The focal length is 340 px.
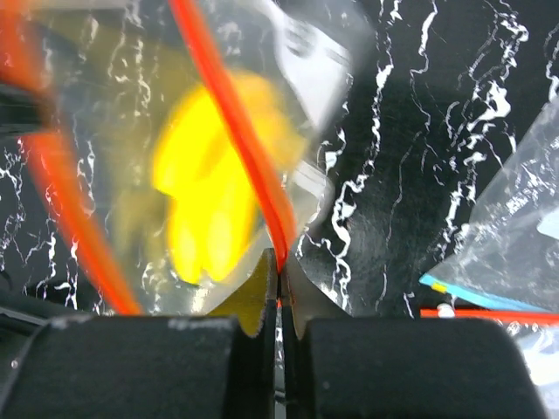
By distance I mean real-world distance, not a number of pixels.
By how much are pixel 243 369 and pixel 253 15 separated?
441mm

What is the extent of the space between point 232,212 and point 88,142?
209mm

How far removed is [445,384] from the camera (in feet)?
0.099

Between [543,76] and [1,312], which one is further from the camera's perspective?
[1,312]

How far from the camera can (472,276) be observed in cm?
36.9

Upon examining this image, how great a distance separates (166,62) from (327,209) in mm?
268

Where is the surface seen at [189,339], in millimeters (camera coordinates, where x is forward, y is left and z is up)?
(33, 9, -12)

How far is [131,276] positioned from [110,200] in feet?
0.329

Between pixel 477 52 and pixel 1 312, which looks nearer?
pixel 477 52

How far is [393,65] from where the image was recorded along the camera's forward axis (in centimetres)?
38.3

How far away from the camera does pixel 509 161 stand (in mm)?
366

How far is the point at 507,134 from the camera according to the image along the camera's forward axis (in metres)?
0.366

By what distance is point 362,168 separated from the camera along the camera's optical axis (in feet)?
1.275

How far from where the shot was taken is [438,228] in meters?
0.378

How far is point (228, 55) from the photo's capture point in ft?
1.345

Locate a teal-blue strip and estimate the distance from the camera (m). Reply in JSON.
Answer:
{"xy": [489, 297], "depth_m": 0.362}

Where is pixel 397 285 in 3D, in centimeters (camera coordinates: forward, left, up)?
(38.5, -13.0, -8.2)

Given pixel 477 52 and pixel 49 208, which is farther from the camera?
pixel 49 208
